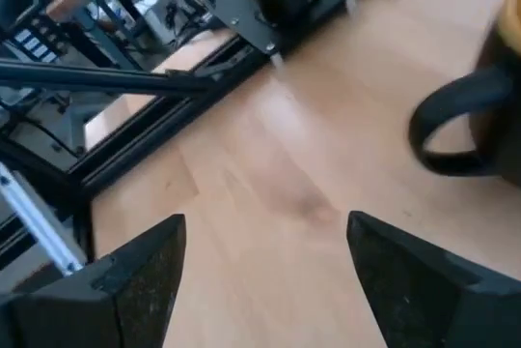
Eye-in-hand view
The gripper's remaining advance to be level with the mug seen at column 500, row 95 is 2.0 inches.
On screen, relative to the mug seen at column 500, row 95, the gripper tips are lower.
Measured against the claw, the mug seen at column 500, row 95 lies right.
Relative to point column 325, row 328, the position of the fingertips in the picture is higher.
